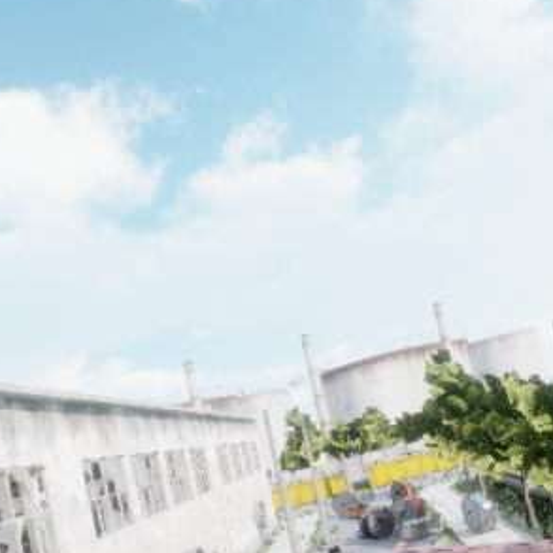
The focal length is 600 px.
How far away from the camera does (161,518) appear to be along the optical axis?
24.5 m

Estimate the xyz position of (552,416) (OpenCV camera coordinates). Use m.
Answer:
(9.25, 4.71, 18.68)

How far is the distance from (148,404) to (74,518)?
27.1 ft

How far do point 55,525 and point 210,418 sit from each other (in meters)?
20.9

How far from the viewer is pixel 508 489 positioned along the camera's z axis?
40247mm

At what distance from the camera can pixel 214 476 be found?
34.6 meters

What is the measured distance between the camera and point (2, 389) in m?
15.8

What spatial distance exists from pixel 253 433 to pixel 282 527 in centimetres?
849

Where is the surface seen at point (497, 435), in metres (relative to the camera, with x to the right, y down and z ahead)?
(10.23, 7.40, 25.96)

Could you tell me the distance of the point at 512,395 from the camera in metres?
27.4

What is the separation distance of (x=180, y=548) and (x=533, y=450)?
15.9 metres

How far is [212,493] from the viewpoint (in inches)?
1302

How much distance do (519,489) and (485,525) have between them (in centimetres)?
771

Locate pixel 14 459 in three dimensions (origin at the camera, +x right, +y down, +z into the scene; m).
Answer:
(-6.65, 4.89, 16.00)

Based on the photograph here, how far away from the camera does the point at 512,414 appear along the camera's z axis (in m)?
29.1

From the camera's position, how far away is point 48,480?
57.1 ft

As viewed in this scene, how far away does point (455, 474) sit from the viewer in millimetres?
57278
